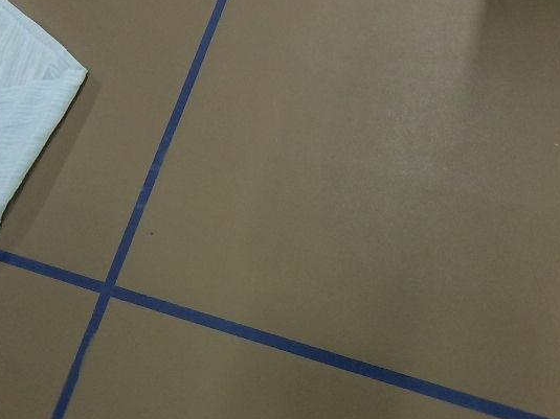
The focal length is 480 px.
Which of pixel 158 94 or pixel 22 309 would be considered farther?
pixel 158 94

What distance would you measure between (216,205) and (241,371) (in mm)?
141

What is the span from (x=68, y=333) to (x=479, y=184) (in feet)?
1.201

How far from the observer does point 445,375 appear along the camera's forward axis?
0.362m

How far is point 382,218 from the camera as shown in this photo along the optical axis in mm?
403

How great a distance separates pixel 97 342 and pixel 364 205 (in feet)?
0.824

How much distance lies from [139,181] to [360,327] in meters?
0.233

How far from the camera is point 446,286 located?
381mm

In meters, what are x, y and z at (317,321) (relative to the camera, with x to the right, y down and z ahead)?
(0.030, 0.089, 0.385)

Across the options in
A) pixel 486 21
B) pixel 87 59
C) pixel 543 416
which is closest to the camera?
pixel 543 416

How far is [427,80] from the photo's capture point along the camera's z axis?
436 mm

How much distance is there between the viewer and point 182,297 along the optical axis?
0.404 meters

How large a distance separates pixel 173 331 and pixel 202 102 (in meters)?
0.212

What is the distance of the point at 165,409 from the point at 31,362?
0.410ft

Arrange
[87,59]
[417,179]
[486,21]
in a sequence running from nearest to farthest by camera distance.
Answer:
[417,179] → [486,21] → [87,59]

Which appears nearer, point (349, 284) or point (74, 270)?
point (349, 284)

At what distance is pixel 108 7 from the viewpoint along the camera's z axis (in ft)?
1.661

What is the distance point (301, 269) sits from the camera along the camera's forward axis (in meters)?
0.399

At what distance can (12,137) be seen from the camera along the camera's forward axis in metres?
0.465

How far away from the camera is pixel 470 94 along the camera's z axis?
1.399 ft

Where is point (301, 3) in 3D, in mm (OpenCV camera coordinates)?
(22, -203, 477)

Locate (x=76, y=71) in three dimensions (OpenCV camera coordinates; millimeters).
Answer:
(-201, -137, 476)

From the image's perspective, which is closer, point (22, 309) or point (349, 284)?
point (349, 284)
